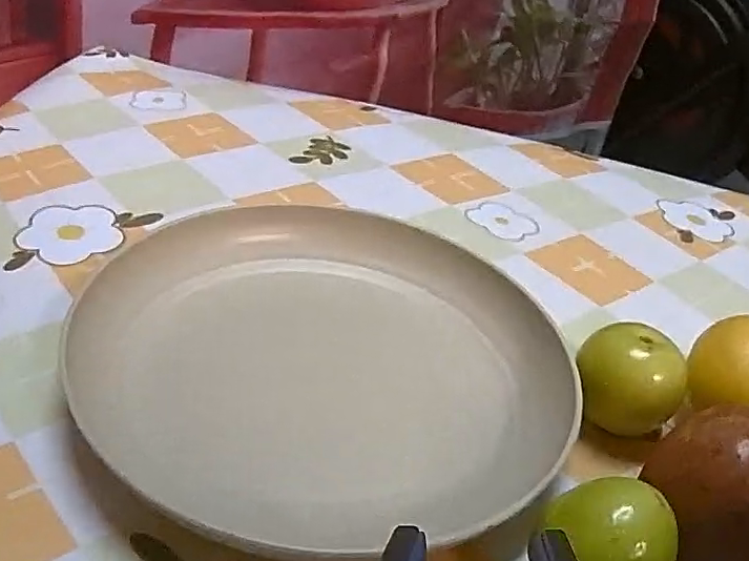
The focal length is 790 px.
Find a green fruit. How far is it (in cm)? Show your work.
Pixel: (633, 374)
Edge pixels: (631, 323), (631, 435)
Apparent size = 435 − 323 = 112 px
Real size ≈ 4.6 cm
Depth = focal length × real size / apparent size = 790 × 4.6 / 112 = 32.4 cm
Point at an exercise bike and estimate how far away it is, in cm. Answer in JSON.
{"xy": [703, 108], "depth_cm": 142.4}
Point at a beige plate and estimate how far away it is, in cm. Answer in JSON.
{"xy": [300, 378], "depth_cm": 30.0}
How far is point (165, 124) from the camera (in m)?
0.454
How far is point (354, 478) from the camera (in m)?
0.271
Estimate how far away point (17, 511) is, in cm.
22.6
